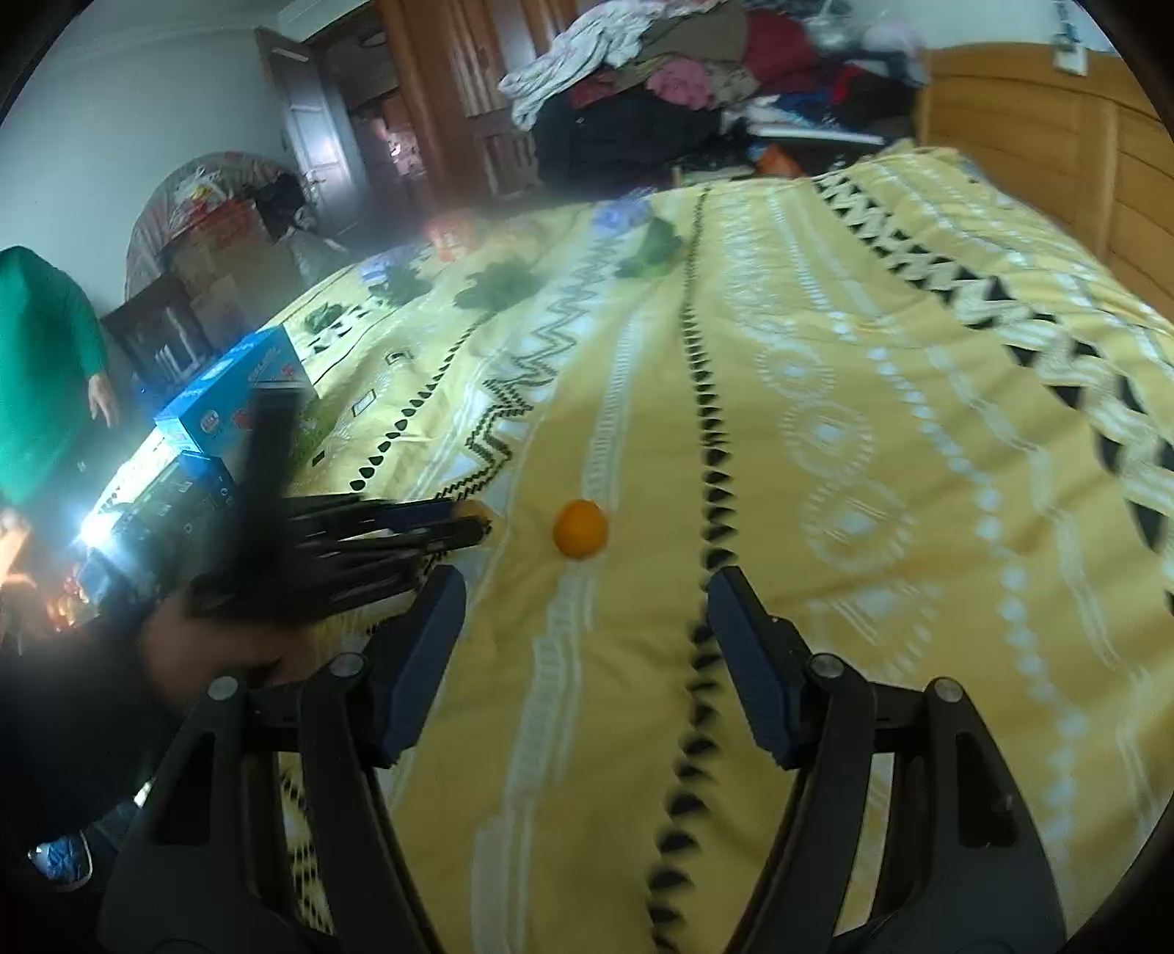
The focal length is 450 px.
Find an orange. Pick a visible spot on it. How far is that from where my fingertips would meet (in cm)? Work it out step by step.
Where the fingertips would meet: at (583, 591), depth: about 12.9 cm
Orange: at (580, 529), depth: about 28.2 cm
Forward = object depth - fingertip depth = 28.2 - 12.9 = 15.3 cm
Right of the fingertips: about -0.1 cm
Down from the fingertips: about 0.3 cm
Distance = sqrt(forward^2 + right^2 + down^2) = sqrt(15.3^2 + (-0.1)^2 + 0.3^2) = 15.3 cm
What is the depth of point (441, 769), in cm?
18.6
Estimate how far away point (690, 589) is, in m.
0.24
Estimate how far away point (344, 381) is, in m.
0.57
